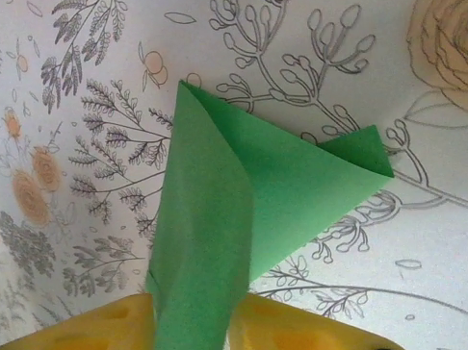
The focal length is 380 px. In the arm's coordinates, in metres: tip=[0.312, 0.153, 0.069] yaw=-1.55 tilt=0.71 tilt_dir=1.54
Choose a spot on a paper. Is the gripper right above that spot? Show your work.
Paper: pixel (208, 226)
Going straight down, the gripper lands at: (227, 279)
Gap right in the image ≈ -0.015 m
Gap up in the image ≈ 0.006 m
Image right, in the arm's axes = (cos(yaw), sin(yaw)) = (cos(-1.55), sin(-1.55)) = (0.021, -1.000)
Image up, in the arm's axes = (-sin(yaw), cos(yaw)) = (1.000, 0.021)
Move = gap right · image right + gap up · image up = -0.015 · (0.021, -1.000) + 0.006 · (1.000, 0.021) = (0.006, 0.015) m
Target = tip + move = (0.312, 0.153) + (0.006, 0.015) = (0.318, 0.168) m
Distance to move = √(0.006² + 0.015²) = 0.016 m
Lined up (within 0.02 m)? 0.016 < 0.02, so yes
